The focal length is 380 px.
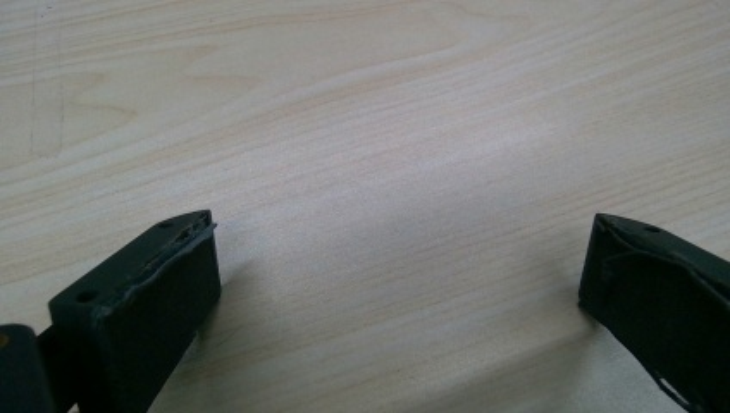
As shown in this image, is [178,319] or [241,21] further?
[241,21]

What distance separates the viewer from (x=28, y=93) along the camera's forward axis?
0.445ft

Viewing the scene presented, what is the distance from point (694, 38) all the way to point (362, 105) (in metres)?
0.137

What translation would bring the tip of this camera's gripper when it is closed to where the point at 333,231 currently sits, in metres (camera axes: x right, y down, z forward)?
(-0.019, 0.000, 0.000)

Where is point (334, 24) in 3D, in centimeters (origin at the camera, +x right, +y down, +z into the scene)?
(-1.2, -7.5, 15.4)

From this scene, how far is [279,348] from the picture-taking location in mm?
99

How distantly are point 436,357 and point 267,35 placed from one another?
13.1 centimetres

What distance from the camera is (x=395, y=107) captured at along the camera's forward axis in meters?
0.134

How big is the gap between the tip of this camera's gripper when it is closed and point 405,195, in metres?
0.013

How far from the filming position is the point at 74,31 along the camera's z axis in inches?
5.85

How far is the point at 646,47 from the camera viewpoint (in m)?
0.147

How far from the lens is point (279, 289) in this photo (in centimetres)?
10.6

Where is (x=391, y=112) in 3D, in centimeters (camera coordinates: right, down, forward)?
(0.9, -3.4, 13.3)

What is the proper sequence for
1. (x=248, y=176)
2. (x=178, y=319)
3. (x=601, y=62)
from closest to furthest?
(x=178, y=319), (x=248, y=176), (x=601, y=62)

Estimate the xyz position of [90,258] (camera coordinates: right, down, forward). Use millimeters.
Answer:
(-81, 16, 110)

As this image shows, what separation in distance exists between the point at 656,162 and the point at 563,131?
31 mm

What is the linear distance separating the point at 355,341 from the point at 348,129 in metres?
0.070

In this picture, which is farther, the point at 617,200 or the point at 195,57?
the point at 195,57

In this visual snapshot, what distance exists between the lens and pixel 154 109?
134mm

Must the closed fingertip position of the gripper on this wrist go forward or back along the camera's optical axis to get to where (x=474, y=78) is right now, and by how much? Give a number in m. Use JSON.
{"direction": "forward", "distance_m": 0.027}

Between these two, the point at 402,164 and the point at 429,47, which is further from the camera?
the point at 429,47

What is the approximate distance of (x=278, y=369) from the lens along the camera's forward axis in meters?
0.097

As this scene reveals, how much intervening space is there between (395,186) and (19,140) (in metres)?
0.131

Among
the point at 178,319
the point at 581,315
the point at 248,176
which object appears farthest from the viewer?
the point at 248,176

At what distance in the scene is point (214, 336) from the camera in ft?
0.308

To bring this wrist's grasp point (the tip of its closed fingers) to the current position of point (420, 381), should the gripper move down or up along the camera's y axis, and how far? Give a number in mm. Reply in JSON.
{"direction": "down", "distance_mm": 37}

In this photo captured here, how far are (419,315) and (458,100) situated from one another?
79 millimetres
